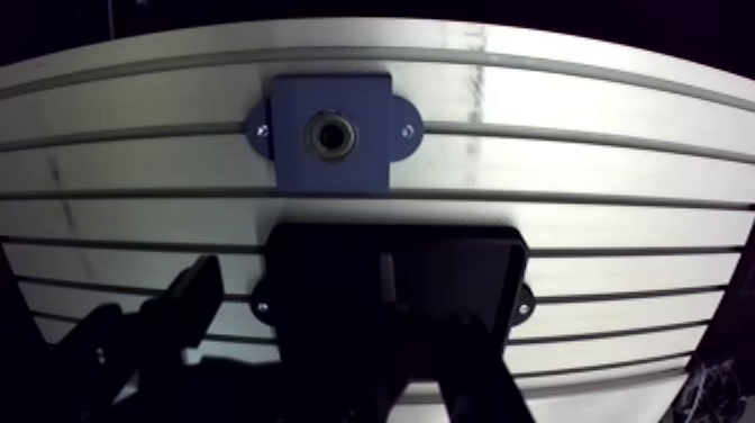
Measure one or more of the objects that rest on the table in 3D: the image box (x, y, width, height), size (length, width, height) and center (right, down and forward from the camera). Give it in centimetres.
blue mounting block: [245, 74, 179, 120]; [11.5, 7.5, 2.7]; [-2.9, -5.3, 27.6] cm

